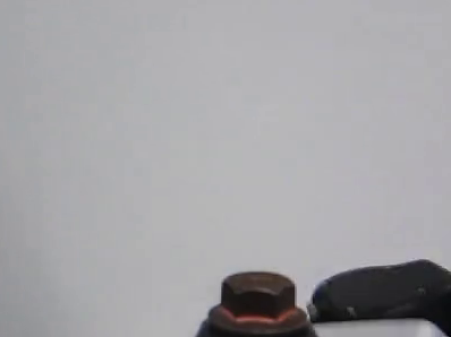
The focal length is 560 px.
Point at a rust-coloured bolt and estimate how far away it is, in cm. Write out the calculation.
Location: (254, 295)
Opposite edges: (221, 296), (295, 296)
Size in the image = 295 - 221 = 74 px
Real size: about 1.5 cm
Depth = focal length * real size / size in the image = 560 * 1.5 / 74 = 11.4 cm
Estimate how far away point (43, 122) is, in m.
0.753
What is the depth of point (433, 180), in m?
0.559
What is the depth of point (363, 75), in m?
0.576
